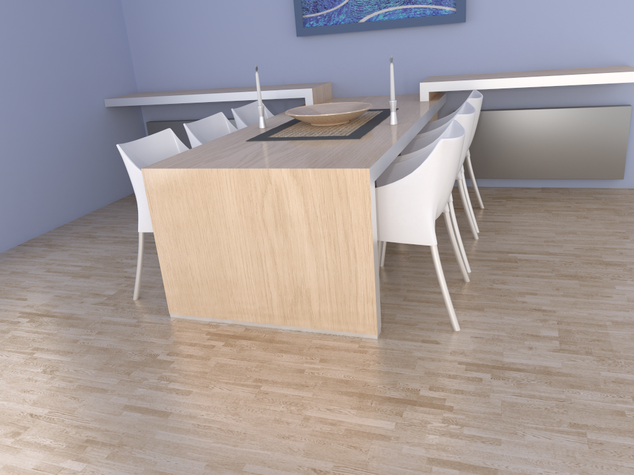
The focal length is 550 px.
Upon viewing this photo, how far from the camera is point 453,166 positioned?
2.19 metres

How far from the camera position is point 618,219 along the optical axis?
10.9ft

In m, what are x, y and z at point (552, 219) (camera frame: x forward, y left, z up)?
(3.41, -1.46, 0.11)

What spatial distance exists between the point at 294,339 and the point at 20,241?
2502 millimetres

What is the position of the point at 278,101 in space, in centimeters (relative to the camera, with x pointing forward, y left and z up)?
(452, 31, 112)

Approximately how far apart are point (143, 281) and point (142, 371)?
0.93 m

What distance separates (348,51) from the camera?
13.8ft

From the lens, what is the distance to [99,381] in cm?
213

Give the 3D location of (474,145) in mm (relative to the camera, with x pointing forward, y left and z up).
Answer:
(4052, -1163, 679)

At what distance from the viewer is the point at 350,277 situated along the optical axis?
2.20 m

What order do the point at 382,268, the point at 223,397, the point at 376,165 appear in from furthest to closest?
the point at 382,268, the point at 376,165, the point at 223,397

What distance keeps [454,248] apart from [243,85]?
2665 mm

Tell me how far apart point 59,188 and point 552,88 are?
3647mm

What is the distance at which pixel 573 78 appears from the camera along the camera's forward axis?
11.0ft

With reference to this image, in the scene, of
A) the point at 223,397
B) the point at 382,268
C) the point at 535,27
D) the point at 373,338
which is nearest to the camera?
the point at 223,397

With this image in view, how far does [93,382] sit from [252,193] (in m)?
0.96

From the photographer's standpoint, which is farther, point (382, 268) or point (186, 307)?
point (382, 268)

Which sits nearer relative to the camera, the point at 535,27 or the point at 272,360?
the point at 272,360

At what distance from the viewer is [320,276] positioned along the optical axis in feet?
7.35

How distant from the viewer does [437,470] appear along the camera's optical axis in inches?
61.6

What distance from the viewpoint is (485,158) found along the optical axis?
4.06 m

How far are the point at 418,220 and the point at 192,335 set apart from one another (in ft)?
3.60

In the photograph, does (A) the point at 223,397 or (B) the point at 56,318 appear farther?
(B) the point at 56,318
